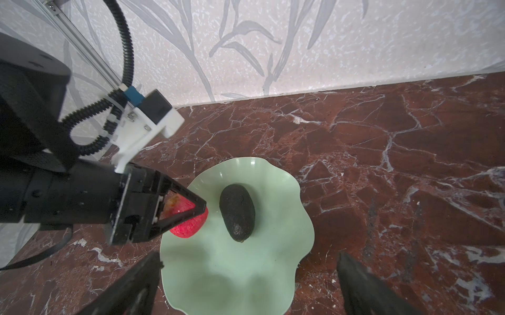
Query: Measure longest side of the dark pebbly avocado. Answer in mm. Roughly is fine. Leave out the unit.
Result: 86
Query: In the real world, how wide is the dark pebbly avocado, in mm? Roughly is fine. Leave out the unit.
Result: 51
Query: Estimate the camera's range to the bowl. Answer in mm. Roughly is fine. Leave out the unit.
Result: 270
